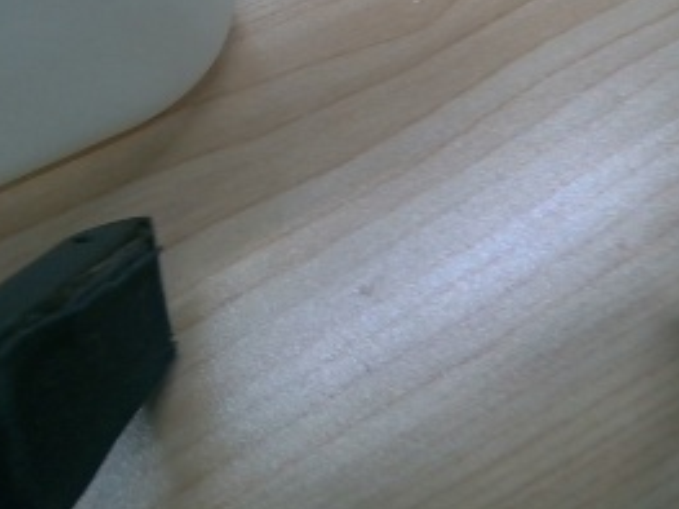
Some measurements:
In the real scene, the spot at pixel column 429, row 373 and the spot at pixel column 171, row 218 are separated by 5.6 centimetres, point to point.
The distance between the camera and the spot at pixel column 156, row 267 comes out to 8.4 centimetres.
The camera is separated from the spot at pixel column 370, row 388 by 9.5 centimetres.
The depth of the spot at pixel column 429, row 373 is 9.5 centimetres.
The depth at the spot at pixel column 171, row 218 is 11.0 centimetres.
